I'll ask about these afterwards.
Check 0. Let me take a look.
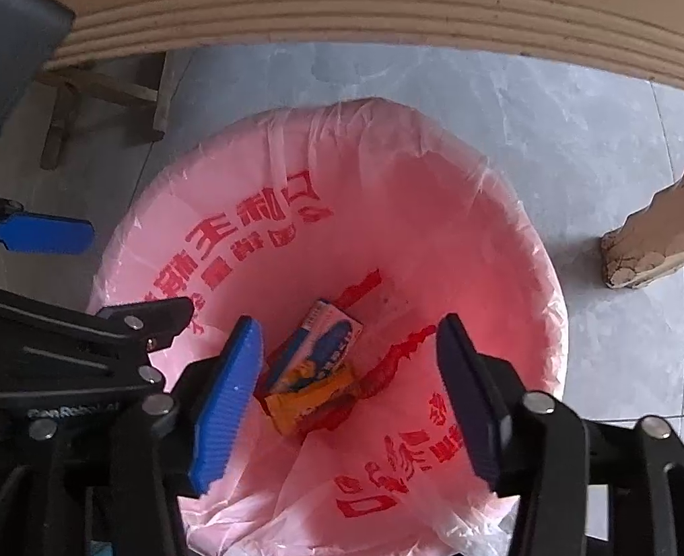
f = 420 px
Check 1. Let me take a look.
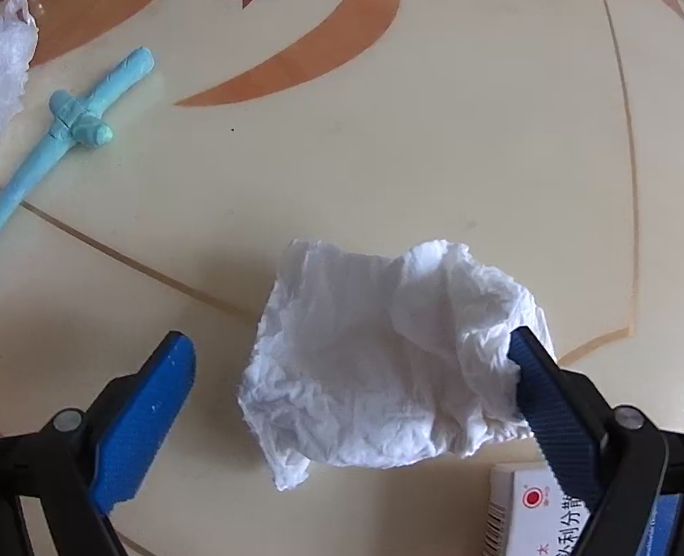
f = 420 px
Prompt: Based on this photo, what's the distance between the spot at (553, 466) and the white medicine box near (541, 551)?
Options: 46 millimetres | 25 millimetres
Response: 46 millimetres

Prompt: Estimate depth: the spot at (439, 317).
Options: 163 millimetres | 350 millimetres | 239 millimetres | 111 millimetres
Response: 111 millimetres

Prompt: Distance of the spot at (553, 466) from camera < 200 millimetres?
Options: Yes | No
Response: Yes

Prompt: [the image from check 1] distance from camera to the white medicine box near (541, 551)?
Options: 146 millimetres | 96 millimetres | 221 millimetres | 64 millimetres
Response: 96 millimetres

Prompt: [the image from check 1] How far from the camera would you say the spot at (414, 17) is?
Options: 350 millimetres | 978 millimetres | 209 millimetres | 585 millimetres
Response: 209 millimetres

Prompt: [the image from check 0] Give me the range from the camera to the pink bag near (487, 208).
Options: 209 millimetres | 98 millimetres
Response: 209 millimetres

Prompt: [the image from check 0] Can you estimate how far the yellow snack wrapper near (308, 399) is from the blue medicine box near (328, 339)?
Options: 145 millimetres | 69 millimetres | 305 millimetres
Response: 69 millimetres

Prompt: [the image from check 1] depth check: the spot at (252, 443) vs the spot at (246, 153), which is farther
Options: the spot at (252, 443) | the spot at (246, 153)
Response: the spot at (246, 153)

